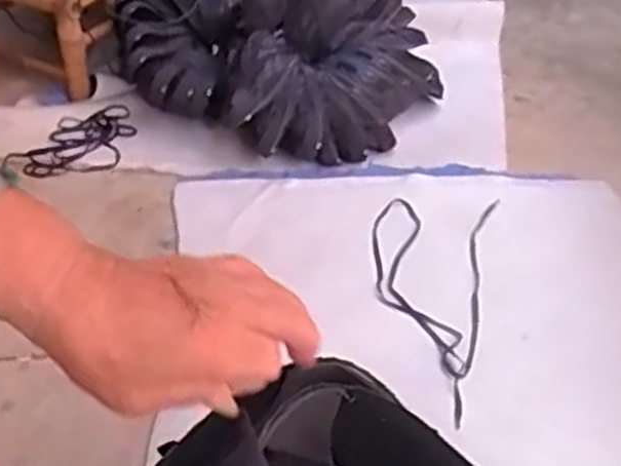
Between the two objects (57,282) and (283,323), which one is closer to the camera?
(57,282)

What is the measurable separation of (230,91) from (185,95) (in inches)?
6.14

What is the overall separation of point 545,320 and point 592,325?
6.3 centimetres

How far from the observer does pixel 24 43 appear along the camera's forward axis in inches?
75.78

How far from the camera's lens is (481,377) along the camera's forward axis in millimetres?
1069

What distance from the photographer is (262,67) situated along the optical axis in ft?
4.86

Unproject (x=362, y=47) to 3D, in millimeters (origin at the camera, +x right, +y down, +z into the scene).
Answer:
(102, -362, 1583)

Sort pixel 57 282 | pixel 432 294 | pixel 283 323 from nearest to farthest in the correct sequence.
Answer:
pixel 57 282, pixel 283 323, pixel 432 294

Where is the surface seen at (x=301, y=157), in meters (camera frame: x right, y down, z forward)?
(-0.017, -0.141, 1.516)

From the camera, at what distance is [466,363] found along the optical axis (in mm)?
1103

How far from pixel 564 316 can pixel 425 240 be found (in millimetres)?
272

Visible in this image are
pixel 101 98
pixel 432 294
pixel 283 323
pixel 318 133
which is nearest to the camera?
pixel 283 323

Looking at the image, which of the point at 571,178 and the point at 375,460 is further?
the point at 571,178

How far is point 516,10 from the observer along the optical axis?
247.0cm

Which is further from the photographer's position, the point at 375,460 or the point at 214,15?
the point at 214,15

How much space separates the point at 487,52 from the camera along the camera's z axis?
6.408 feet

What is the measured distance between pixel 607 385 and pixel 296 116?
69.3cm

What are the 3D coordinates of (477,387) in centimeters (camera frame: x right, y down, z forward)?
(21.7, 20.0, 105.9)

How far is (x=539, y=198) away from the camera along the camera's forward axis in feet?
4.63

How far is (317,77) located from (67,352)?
4.037 ft

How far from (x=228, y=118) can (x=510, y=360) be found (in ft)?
2.23

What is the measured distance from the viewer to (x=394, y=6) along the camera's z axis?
5.440 feet

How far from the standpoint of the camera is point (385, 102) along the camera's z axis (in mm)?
1574
